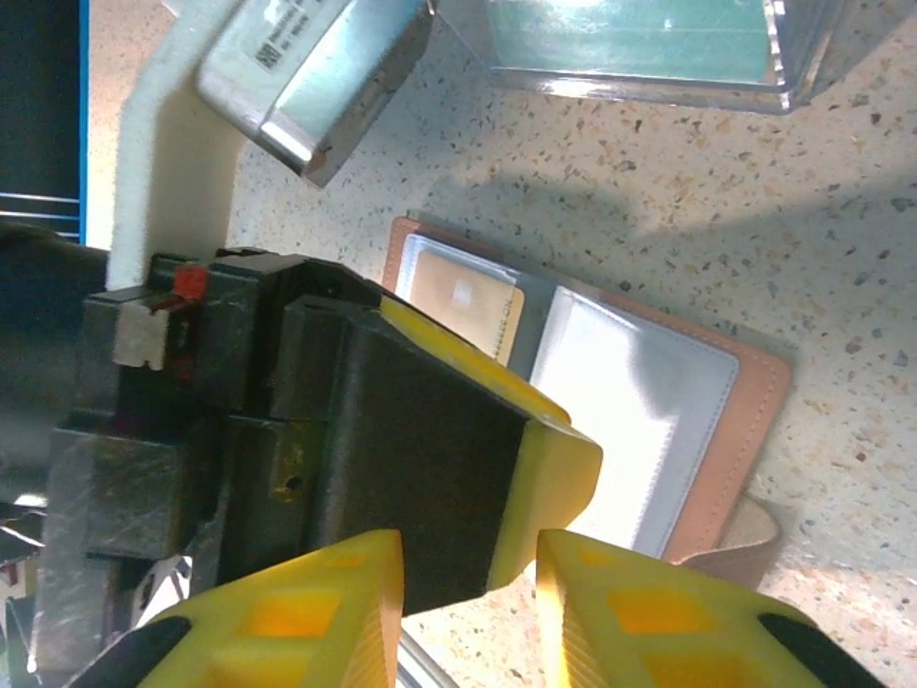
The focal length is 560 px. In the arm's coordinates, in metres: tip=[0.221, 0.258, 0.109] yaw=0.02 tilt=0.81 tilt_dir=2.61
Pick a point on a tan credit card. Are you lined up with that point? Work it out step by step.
Tan credit card: pixel (466, 306)
Going straight down, the gripper lands at: (510, 537)
Offset right in the image ≈ -0.078 m
Offset up in the image ≈ 0.043 m
Image right, in the arm's axes = (cos(yaw), sin(yaw)) = (cos(0.02), sin(0.02)) = (1.000, 0.020)
Image up, in the arm's axes = (-sin(yaw), cos(yaw)) = (-0.020, 1.000)
Move = offset right * image right + offset up * image up = -0.078 * (1.000, 0.020) + 0.043 * (-0.020, 1.000) = (-0.079, 0.041) m
Goal = tip + move = (0.221, 0.258) + (-0.079, 0.041) = (0.142, 0.299) m
Length of the move = sqrt((-0.079)^2 + 0.041^2) = 0.089 m
Lined up (within 0.02 m)? 0.089 >= 0.02, so no
